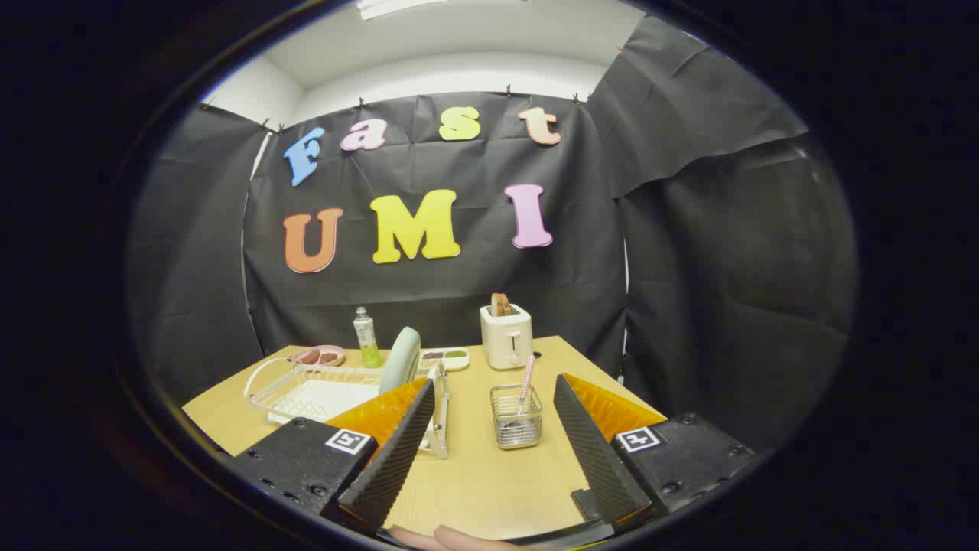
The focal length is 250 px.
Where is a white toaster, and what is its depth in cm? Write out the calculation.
Pixel: (506, 335)
Endpoints: (482, 338), (531, 334)
Apparent size = √((531 − 482)² + (338 − 334)²) = 49 px
Physical size ≈ 12.6 cm
Depth = focal length × physical size / apparent size = 250 × 12.6 / 49 = 64.3 cm
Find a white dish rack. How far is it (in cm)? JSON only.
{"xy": [306, 389], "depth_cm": 40.5}
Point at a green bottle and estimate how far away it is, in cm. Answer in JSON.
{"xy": [365, 337], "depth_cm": 63.4}
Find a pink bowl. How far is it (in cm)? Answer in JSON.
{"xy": [319, 356], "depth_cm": 64.7}
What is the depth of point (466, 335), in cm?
90.9
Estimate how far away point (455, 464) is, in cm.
26.4
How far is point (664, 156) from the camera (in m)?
0.596
